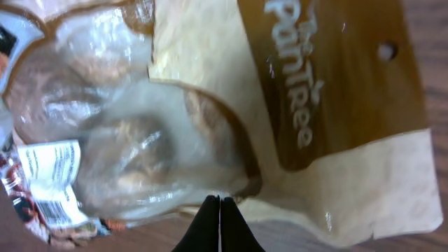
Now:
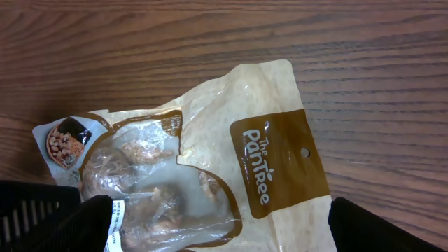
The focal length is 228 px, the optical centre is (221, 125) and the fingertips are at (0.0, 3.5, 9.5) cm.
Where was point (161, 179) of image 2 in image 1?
[131, 107]
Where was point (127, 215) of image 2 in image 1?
[85, 163]
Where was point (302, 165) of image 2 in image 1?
[379, 74]
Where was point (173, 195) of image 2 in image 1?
[146, 133]
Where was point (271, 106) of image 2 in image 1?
out of view
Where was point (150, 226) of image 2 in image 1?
[113, 180]
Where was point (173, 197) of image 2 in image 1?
[146, 135]
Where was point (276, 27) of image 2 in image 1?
out of view
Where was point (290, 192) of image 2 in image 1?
[352, 125]
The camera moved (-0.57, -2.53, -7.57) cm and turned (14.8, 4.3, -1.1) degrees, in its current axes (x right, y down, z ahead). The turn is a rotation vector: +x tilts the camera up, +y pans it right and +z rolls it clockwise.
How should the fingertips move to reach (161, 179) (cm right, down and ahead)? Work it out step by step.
In image 1: (131, 107)
Lens distortion: small
Without the rotation = (131, 107) rotated by (-14.8, -4.3, 1.1) degrees = (109, 165)
Parallax in x = 109 - 161 = -52 px
Pixels from centre = 109 - 221 = -112 px
Depth = (focal length * move right - pixels from centre * move ahead) / parallax = (228 * (-0.57) - (-112) * (-7.57)) / (-52) = (-129.96 - 847.84) / (-52) = -977.8 / (-52) = 18.8 cm
Right of the camera = (x - centre x) * depth / focal length = (161 - 221) * 18.8 / 228 = -4.9 cm
Down from the camera = (y - centre y) * depth / focal length = (179 - 125) * 18.8 / 228 = 4.5 cm
Offset = (right, down, depth) - fingertips = (-4.9, 4.5, 18.8) - (0.0, 3.5, 9.5) = (-4.9, 1.0, 9.3) cm
Between the fingers? no
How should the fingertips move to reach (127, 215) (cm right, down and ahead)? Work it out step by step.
In image 1: (85, 163)
Lens distortion: small
Without the rotation = (85, 163) rotated by (-14.8, -4.3, 1.1) degrees = (46, 228)
Parallax in x = 46 - 127 = -81 px
Pixels from centre = 46 - 221 = -175 px
Depth = (focal length * move right - pixels from centre * move ahead) / parallax = (228 * (-0.57) - (-175) * (-7.57)) / (-81) = (-129.96 - 1324.75) / (-81) = -1454.71 / (-81) = 18.0 cm
Right of the camera ≈ -7.5 cm
Down from the camera ≈ 7.2 cm
Offset = (right, down, depth) - fingertips = (-7.5, 7.2, 18.0) - (0.0, 3.5, 9.5) = (-7.5, 3.7, 8.5) cm
Between the fingers? no
